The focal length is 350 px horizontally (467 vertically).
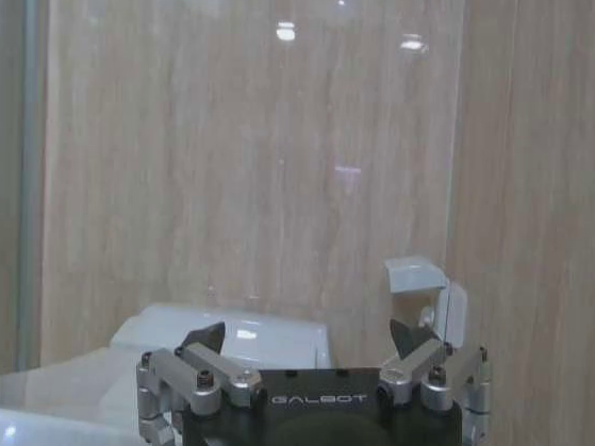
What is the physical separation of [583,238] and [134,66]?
0.97 meters

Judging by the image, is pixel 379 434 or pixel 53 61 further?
pixel 53 61

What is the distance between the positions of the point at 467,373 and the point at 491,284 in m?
0.53

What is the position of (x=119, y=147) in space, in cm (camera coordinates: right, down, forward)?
(-47.4, -15.1, 91.4)

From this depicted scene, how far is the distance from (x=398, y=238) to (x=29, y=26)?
1036mm

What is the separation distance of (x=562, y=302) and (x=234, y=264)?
2.258 ft

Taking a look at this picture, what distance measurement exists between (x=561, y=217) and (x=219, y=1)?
798 mm

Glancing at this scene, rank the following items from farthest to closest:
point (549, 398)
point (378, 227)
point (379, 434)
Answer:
point (378, 227) > point (549, 398) > point (379, 434)

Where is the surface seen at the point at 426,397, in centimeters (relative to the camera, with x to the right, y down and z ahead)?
(5.0, 5.1, 13.3)

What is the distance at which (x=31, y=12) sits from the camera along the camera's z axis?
2.870 ft

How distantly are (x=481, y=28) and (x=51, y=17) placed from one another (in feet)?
3.49

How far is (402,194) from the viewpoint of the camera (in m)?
0.85

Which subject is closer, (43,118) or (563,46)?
(563,46)

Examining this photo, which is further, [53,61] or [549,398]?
[53,61]

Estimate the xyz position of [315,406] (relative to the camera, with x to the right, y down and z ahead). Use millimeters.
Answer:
(7, 51, 127)

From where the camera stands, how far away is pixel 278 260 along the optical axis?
89.3cm

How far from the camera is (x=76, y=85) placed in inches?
36.31

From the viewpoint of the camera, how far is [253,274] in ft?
2.95

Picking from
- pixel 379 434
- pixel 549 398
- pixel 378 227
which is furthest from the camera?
pixel 378 227

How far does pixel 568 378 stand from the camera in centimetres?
39.7

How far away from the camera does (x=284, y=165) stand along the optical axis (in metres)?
0.88

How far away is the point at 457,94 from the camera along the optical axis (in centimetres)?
82.6

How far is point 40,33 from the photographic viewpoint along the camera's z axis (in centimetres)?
90.7
